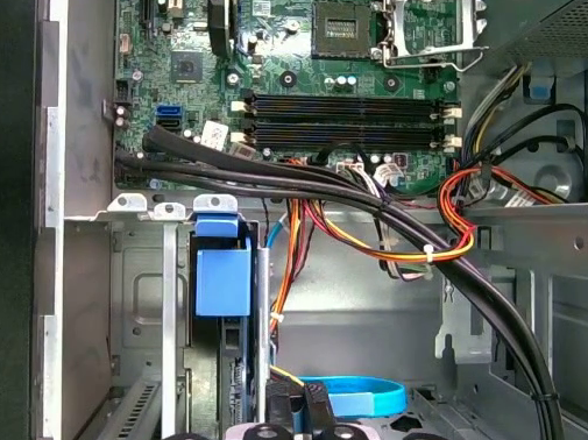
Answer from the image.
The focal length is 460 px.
(1) Along the viewing direction, how far away is the surface at column 298, row 290?
Options: 149.7 cm | 34.5 cm | 71.8 cm | 16.5 cm
Solution: 34.5 cm
(2) Has the surface at column 437, row 148 got more than 20 cm of space between it and the camera?
Options: Yes | No
Solution: Yes
(3) Would you say the surface at column 262, row 297 sits under 44 cm away from the camera?
Options: Yes | No
Solution: Yes
(4) For this image, determine the depth of the surface at column 296, row 208.
Options: 206.8 cm | 27.0 cm | 104.9 cm | 53.2 cm
Solution: 27.0 cm
(5) What is the true 3D distance from the surface at column 296, row 208 to the surface at column 298, row 290?
Options: 16.0 cm | 9.5 cm
Solution: 9.5 cm
(6) Does the surface at column 250, row 0 appear deeper in the image than the surface at column 189, row 232?
Options: No | Yes
Solution: Yes
(7) What depth does the camera see the surface at column 324, row 134 at?
Options: 32.3 cm | 46.0 cm
Solution: 32.3 cm
